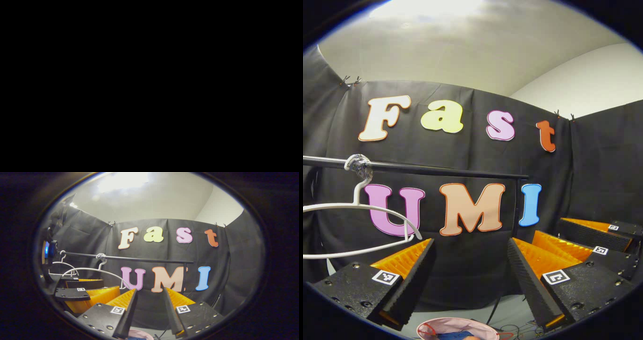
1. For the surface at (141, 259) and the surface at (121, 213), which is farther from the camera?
The more distant is the surface at (121, 213).
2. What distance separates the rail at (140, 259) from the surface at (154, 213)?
~171.5 centimetres
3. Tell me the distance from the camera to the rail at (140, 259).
It's about 36.8 centimetres away.
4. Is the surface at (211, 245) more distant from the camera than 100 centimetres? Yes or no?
no
